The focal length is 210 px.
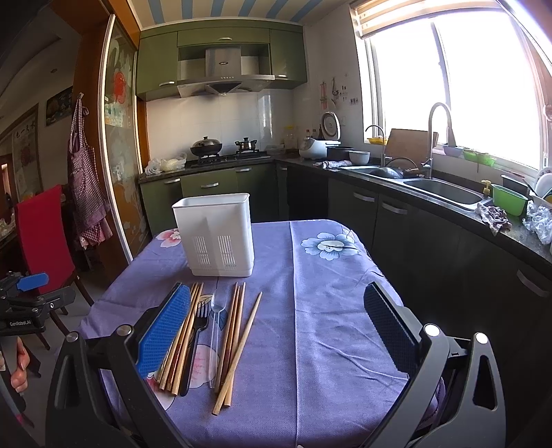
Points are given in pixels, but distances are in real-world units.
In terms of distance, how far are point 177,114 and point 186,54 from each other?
707 mm

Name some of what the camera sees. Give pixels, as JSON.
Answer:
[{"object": "clear spoon", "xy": [216, 331]}]

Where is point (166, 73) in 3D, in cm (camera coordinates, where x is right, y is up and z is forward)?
(-102.2, 145.5, 142.2)

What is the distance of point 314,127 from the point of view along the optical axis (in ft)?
6.752

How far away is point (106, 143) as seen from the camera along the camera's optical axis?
3.256 ft

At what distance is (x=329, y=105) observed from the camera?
5.813 feet

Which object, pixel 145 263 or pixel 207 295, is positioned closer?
pixel 207 295

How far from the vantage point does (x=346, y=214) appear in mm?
1067

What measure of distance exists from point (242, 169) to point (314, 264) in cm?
156.4

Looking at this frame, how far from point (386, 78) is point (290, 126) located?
4.415 feet

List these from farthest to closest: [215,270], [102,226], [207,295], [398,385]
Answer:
1. [102,226]
2. [215,270]
3. [207,295]
4. [398,385]

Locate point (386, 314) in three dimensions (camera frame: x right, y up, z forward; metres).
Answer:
(0.050, -0.039, 0.080)

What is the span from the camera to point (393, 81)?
114.5cm

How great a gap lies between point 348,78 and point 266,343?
6.457 ft

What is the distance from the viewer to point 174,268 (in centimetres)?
45.7

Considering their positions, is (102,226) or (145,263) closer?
(145,263)

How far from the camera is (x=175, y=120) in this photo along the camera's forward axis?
1948 millimetres

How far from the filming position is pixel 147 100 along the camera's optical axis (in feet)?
5.553
